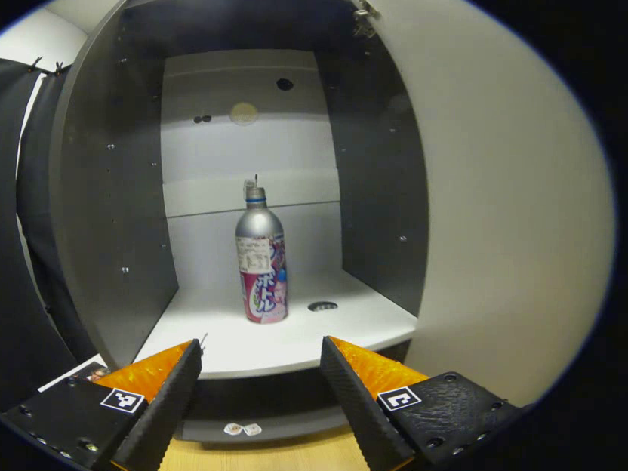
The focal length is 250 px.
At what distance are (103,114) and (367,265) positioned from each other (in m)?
0.46

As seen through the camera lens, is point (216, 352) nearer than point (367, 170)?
Yes

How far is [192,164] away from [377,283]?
407 mm

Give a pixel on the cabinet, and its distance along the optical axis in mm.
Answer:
[109, 212], 187 mm

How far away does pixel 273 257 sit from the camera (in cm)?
28.3

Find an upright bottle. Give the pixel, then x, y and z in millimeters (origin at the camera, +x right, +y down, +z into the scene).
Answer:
(261, 265), at (-62, 40, 279)

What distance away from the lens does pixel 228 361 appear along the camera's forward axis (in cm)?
21.1

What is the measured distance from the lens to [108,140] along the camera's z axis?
17.5 cm

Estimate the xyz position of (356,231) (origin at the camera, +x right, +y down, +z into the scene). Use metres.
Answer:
(0.078, -0.009, 0.435)

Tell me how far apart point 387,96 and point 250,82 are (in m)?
0.31

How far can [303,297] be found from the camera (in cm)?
37.9

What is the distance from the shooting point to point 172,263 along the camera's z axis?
0.40m

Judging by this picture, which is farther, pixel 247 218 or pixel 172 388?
pixel 247 218

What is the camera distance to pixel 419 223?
10.64 inches

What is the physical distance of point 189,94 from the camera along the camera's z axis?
14.41 inches

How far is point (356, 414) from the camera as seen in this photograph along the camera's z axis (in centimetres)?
7.5

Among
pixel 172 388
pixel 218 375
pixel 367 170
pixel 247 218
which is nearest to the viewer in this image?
pixel 172 388

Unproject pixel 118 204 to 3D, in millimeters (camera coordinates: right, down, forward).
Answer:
(-221, -43, 208)

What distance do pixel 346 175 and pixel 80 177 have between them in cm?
40.9
